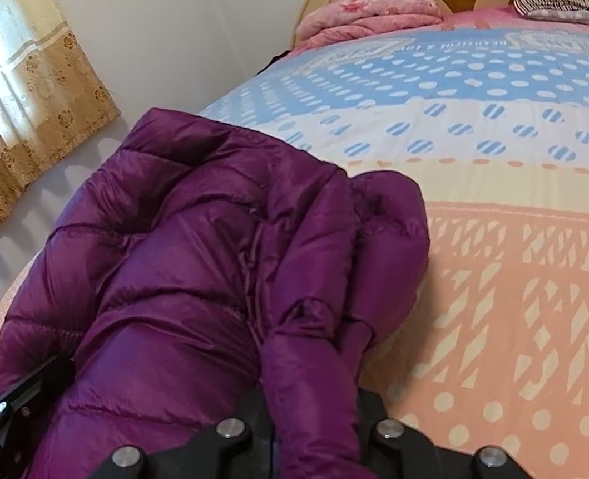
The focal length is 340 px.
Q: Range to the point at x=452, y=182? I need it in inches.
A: 10.3 in.
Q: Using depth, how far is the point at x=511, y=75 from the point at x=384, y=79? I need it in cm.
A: 22.8 cm.
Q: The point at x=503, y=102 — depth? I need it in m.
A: 0.350 m.
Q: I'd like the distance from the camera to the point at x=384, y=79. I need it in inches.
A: 21.9 in.
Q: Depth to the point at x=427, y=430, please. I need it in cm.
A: 12.7 cm.
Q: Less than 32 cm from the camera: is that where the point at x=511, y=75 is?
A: No.
